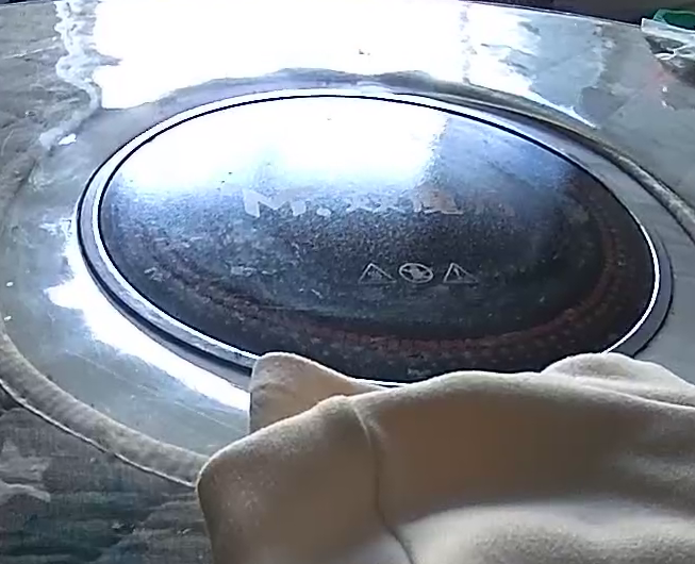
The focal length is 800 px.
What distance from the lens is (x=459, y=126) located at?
1.348 feet

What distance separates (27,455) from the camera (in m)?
0.196

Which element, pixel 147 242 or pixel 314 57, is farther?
pixel 314 57

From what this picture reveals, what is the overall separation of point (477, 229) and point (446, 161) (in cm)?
6.1

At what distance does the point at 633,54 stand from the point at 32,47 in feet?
1.445

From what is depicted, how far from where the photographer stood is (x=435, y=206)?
13.21 inches

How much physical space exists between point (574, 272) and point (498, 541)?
168 millimetres

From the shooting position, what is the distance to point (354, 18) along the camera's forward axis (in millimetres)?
556

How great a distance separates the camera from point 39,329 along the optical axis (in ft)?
0.793

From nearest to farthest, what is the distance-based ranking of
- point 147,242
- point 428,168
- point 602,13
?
point 147,242
point 428,168
point 602,13

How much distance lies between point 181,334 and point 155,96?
203 millimetres

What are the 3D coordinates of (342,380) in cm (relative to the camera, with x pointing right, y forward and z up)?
(-0.1, 21.0, -2.6)

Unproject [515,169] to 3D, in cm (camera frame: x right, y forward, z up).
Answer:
(8.0, 37.5, 5.6)

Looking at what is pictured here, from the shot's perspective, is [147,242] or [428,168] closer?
[147,242]

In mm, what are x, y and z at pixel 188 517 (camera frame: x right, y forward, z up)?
(-39, 185, -57)

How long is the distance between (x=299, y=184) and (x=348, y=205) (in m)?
0.026

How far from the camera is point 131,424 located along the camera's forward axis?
8.32 inches

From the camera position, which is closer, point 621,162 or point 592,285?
point 592,285

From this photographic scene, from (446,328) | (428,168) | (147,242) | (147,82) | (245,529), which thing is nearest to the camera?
(245,529)

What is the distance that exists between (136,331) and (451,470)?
0.118 metres

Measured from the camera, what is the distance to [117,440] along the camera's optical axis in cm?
20.5

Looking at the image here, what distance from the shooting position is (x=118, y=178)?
0.331 meters

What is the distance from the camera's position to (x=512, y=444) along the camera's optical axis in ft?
0.607
